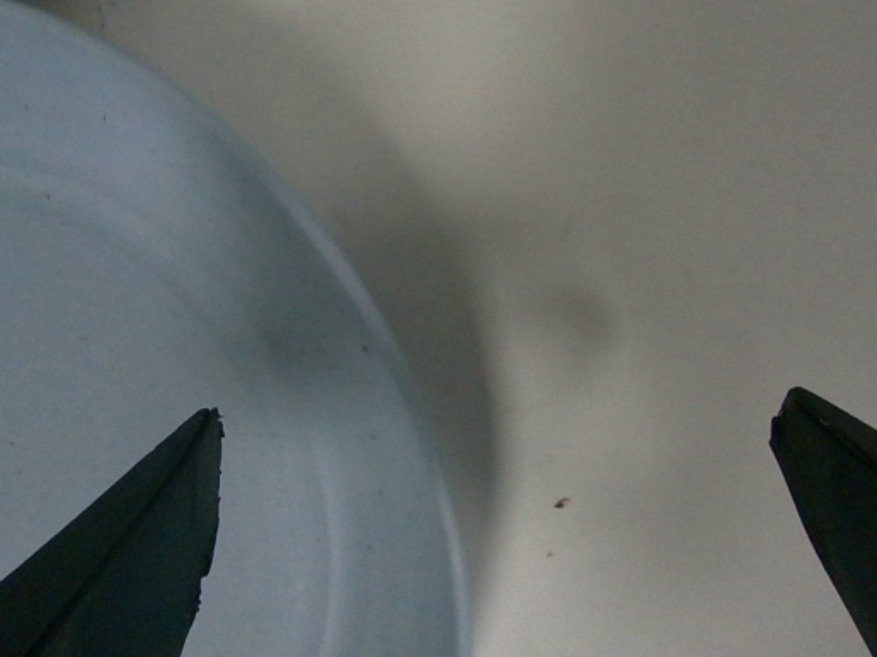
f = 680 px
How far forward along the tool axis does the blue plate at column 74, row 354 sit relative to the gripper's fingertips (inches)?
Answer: Approximately 1.4 inches.
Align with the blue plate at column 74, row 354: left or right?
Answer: Pretty sure it's left.
